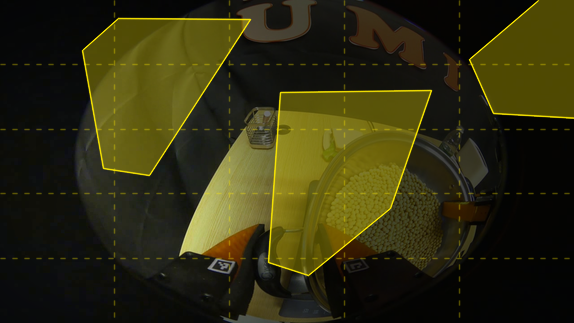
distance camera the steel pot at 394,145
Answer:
161 millimetres
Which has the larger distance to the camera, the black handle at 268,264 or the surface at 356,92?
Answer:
the surface at 356,92
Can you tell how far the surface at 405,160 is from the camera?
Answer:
173 millimetres
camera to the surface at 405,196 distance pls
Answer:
155 millimetres
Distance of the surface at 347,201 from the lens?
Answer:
170 millimetres
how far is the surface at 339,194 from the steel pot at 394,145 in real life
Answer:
113 millimetres
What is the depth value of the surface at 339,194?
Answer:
177 millimetres
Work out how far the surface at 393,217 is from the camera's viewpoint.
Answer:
145 millimetres
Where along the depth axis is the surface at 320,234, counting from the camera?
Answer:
111 millimetres
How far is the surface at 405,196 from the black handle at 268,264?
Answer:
207 millimetres
